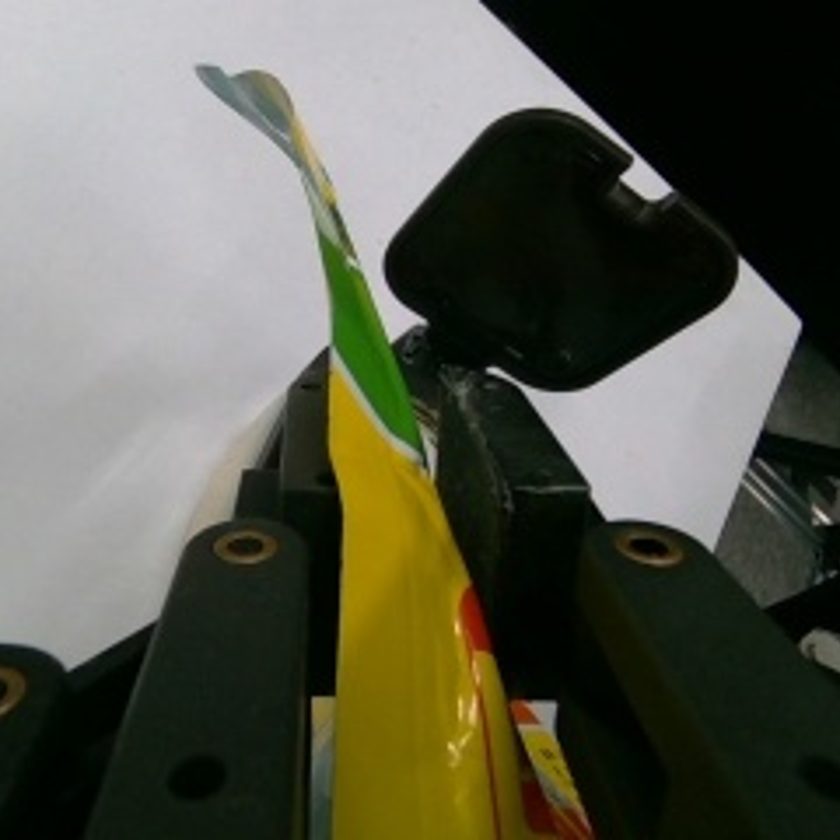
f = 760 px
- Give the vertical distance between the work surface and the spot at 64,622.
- 0mm
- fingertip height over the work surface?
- 169mm
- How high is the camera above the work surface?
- 262mm
